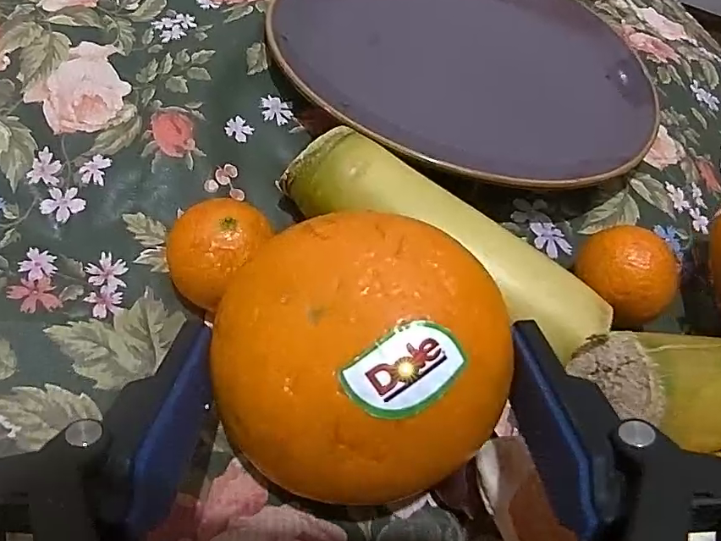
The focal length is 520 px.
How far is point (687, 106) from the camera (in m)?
0.279
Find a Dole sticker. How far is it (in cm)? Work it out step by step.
Pixel: (410, 367)
Endpoints: (360, 404), (453, 337)
Size in the image = sqrt((453 - 360)^2 + (404 - 337)^2) = 115 px
Real size: about 2.1 cm
Depth = focal length * real size / size in the image = 520 * 2.1 / 115 = 9.5 cm
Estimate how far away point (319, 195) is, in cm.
15.9
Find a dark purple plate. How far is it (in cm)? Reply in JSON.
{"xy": [457, 61], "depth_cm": 24.7}
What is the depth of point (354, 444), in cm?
8.7
